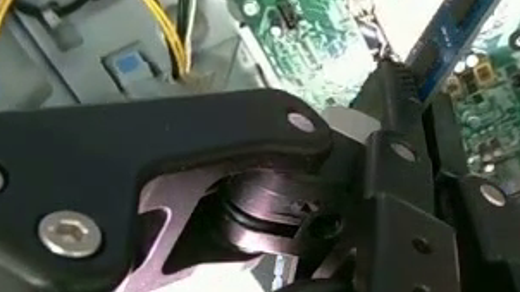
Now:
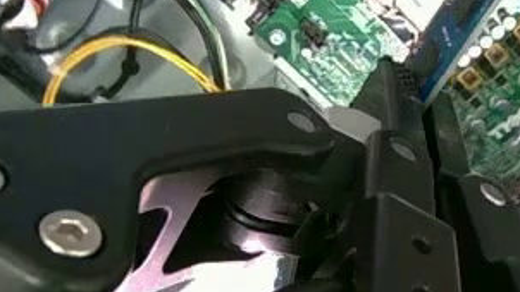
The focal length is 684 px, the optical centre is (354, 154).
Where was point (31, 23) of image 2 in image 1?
out of view
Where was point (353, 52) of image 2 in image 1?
[319, 44]
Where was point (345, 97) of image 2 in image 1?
[299, 83]
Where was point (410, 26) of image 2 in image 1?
[381, 36]
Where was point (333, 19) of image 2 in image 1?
[310, 7]
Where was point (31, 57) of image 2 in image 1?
out of view
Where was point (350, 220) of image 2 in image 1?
on the gripper
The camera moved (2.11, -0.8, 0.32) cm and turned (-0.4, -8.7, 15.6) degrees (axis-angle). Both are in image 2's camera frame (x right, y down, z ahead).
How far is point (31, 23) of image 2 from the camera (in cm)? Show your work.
In image 1: out of view, so can't triangulate
Depth by eye ≈ 28.1 cm
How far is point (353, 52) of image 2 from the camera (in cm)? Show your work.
In image 1: (319, 44)
Lens distortion: small
Corrected for the turn = (319, 44) rotated by (0.4, 8.7, -15.6) degrees = (393, 38)
Shift in x = 393 − 353 = 40 px
Pixels from centre = 393 − 354 = 39 px
Depth = (focal length × move right − pixels from centre × move ahead) ÷ shift = (684 × 2.11 − 39 × 0.32) ÷ 40 = (1443.24 − 12.48) ÷ 40 = 1430.76 ÷ 40 = 35.8 cm
